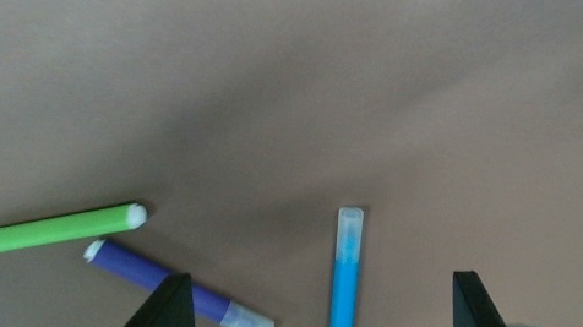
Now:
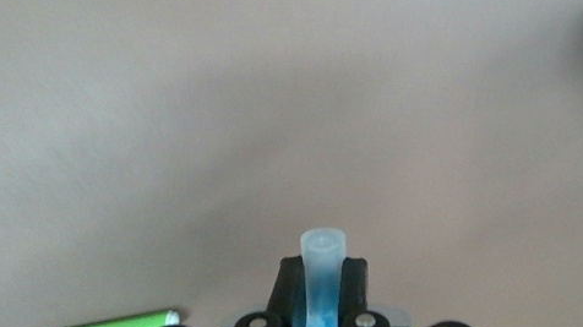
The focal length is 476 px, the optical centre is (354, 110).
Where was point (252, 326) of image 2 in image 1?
on the gripper
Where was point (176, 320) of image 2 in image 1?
[142, 217]
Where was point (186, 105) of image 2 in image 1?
out of view
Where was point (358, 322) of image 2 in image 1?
on the gripper
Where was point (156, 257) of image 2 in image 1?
[108, 137]
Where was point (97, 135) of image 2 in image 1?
out of view
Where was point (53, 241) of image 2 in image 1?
out of view
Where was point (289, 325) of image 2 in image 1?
on the gripper
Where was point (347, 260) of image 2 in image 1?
on the gripper
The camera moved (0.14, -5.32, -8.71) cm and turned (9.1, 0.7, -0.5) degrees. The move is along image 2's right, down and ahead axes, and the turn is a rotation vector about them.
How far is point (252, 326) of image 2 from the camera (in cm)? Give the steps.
In image 1: it moves with the camera, so can't triangulate
Depth ≈ 11.6 cm
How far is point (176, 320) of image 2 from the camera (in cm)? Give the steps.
In image 1: (142, 217)
Lens distortion: small
With the camera's turn undone = (142, 217) rotated by (-9.1, -0.7, 0.5) degrees = (123, 299)
Disparity in x = 123 - 176 = -53 px
Pixels from centre = 123 - 354 = -231 px
Depth = (focal length × move right - pixels from centre × move ahead) / disparity = (476 × 0.14 - (-231) × (-8.71)) / (-53) = (66.64 - 2012.01) / (-53) = -1945.37 / (-53) = 36.7 cm
